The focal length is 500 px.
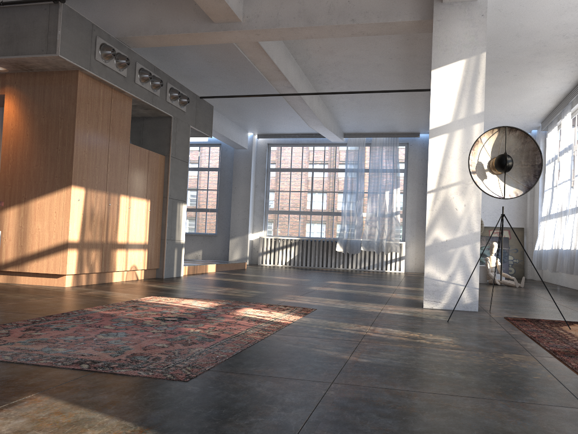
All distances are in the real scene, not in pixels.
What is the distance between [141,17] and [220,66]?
2.82 meters

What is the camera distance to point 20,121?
6.41 metres

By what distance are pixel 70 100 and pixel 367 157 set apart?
9718 millimetres

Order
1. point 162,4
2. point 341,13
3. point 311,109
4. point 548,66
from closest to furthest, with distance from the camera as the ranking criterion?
1. point 341,13
2. point 162,4
3. point 548,66
4. point 311,109

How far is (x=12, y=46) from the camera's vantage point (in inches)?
232

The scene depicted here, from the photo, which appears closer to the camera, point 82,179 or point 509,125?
point 82,179

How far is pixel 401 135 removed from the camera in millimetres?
14308

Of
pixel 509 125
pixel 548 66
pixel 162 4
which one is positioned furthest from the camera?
pixel 509 125

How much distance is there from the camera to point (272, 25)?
6.32 m

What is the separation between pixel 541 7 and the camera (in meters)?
6.71

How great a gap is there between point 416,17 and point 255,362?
4.81 metres

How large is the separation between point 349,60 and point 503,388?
7.52 metres

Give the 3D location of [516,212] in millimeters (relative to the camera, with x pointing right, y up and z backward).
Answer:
(5690, 419, -13813)

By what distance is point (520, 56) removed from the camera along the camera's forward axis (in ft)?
27.6

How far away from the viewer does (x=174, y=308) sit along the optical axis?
4.57 metres

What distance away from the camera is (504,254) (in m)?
13.7

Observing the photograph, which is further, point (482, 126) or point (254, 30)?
point (254, 30)

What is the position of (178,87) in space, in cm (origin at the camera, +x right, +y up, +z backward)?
(-227, 240, -856)

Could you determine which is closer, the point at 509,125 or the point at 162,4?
the point at 162,4

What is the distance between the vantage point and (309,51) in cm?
859

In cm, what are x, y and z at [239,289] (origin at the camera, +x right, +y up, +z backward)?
(-98, -85, -695)

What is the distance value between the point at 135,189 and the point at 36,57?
2282 mm

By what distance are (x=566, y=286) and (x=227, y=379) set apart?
397 inches
